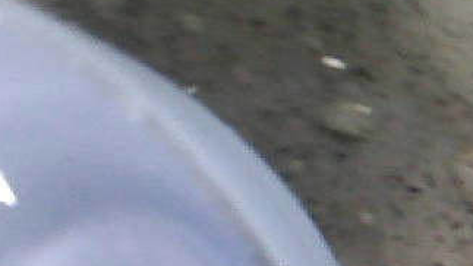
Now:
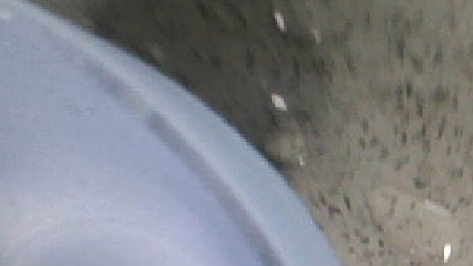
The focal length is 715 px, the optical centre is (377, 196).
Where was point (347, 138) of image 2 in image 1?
[421, 96]
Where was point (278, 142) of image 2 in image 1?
[339, 112]
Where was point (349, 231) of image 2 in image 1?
[435, 215]
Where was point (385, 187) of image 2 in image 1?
out of view
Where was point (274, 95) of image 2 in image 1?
[328, 55]
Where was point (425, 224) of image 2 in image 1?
out of view
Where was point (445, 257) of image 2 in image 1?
out of view
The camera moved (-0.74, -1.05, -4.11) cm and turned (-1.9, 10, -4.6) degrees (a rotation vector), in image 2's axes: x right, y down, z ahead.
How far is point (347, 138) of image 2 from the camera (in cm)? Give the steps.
In image 1: (421, 96)
Lens distortion: small
Corrected for the turn = (421, 96) rotated by (1.9, -10, 4.6) degrees = (305, 70)
Shift in y = 70 − 138 = -68 px
Pixels from centre = 70 − 196 = -126 px
Depth = (focal length × move down − pixels from centre × move ahead) ÷ shift = (715 × (-1.05) − (-126) × (-4.11)) ÷ (-68) = (-750.75 − 517.86) ÷ (-68) = -1268.61 ÷ (-68) = 18.7 cm
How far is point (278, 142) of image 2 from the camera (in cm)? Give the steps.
In image 1: (339, 112)
Lens distortion: small
Corrected for the turn = (339, 112) rotated by (1.9, -10, 4.6) degrees = (219, 78)
Shift in y = 78 − 142 = -64 px
Pixels from centre = 78 − 196 = -118 px
Depth = (focal length × move down − pixels from centre × move ahead) ÷ shift = (715 × (-1.05) − (-118) × (-4.11)) ÷ (-64) = (-750.75 − 484.98) ÷ (-64) = -1235.73 ÷ (-64) = 19.3 cm
